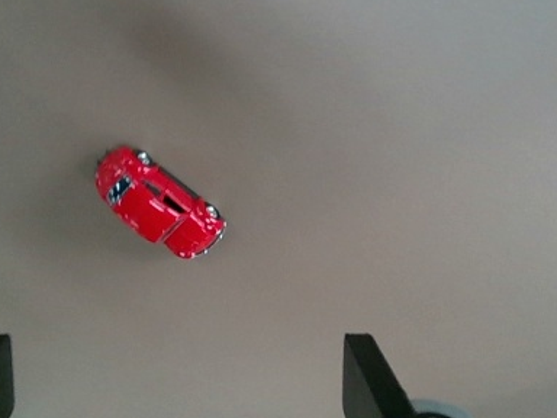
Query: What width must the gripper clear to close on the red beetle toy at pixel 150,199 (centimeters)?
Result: 5
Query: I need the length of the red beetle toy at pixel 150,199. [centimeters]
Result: 11
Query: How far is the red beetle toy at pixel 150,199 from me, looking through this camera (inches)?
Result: 16
